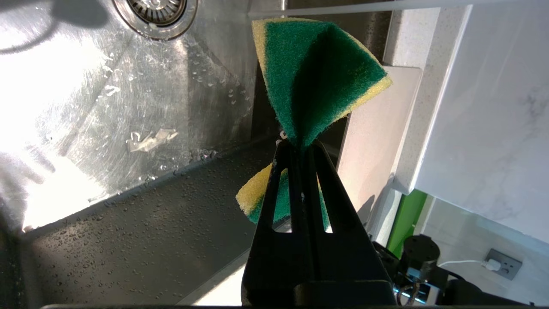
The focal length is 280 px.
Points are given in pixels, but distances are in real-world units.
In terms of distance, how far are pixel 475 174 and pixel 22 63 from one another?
72.1cm

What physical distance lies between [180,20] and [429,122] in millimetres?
495

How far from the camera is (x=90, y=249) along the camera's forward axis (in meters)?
0.331

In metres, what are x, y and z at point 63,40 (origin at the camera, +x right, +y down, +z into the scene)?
(-0.236, -0.132, 0.307)

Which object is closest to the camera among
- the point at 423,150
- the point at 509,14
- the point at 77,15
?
the point at 77,15

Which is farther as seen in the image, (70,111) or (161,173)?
(161,173)

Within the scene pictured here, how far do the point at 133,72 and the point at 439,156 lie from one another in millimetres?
582

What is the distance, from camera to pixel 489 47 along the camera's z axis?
46.2 cm

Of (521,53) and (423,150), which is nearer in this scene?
(521,53)

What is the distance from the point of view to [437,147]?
57.9cm

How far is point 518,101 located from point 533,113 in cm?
3.1

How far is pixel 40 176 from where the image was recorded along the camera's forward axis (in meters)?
0.330

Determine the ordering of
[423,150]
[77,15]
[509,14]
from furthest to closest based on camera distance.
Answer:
[423,150], [509,14], [77,15]

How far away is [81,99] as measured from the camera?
335 mm

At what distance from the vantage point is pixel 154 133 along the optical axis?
413 mm

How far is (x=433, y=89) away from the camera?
0.539m

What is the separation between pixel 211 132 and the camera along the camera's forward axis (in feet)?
1.591

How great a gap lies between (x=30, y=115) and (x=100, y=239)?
0.162 meters

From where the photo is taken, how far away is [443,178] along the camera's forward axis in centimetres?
59.6

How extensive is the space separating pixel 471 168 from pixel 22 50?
2.340ft

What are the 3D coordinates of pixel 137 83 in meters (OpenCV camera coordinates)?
(-0.186, -0.103, 0.375)

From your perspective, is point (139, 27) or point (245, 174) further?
point (245, 174)

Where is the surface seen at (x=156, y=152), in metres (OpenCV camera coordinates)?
(-0.181, -0.011, 0.424)
